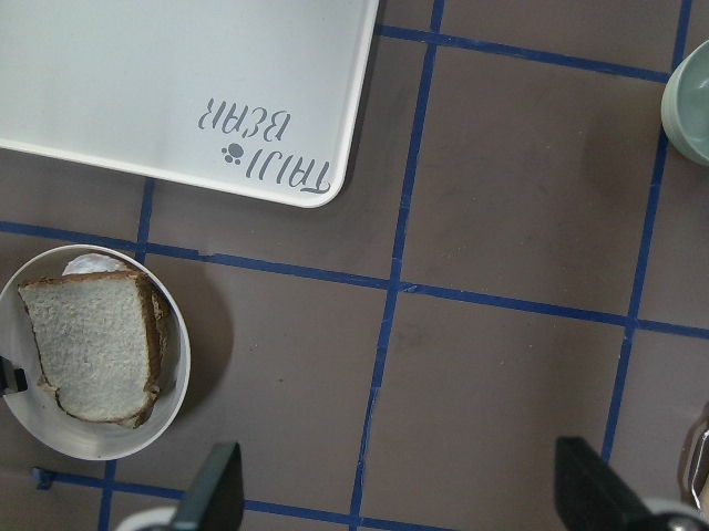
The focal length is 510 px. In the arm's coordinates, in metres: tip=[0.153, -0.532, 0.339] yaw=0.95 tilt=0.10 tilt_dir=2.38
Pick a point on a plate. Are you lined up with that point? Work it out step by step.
Plate: pixel (92, 441)
Spot straight below the gripper: (366, 326)
Gap right in the picture ≈ -0.263 m
Gap up in the picture ≈ -0.105 m
Picture right, in the arm's axes = (cos(yaw), sin(yaw)) = (cos(0.95), sin(0.95)) = (0.582, 0.813)
Picture up, in the arm's axes = (-sin(yaw), cos(yaw)) = (-0.813, 0.582)
Move = gap right · picture right + gap up · picture up = -0.263 · (0.582, 0.813) + (-0.105) · (-0.813, 0.582) = (-0.068, -0.275) m
Target = tip + move = (0.153, -0.532) + (-0.068, -0.275) = (0.085, -0.807) m
Distance to move = √((-0.068)² + (-0.275)²) = 0.283 m
Lined up (within 0.02 m)? 0.283 ≥ 0.02, so no
